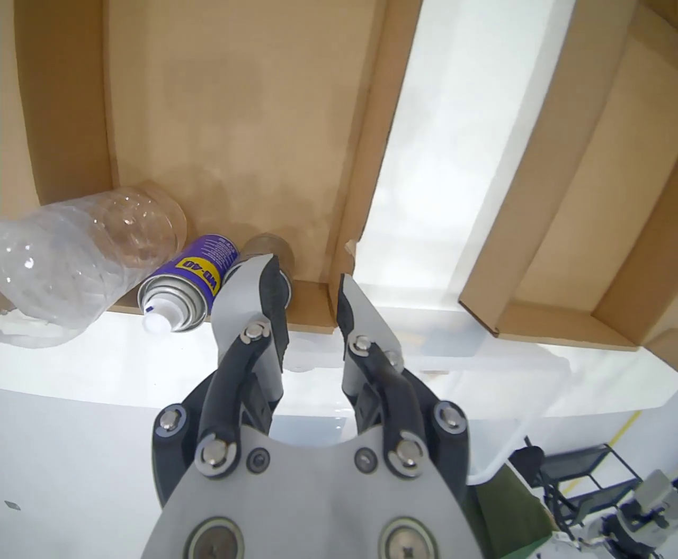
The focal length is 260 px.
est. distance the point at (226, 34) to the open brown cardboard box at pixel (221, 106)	0.05 m.
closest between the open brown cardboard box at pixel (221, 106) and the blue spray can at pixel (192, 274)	The blue spray can.
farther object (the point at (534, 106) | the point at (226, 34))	The point at (534, 106).
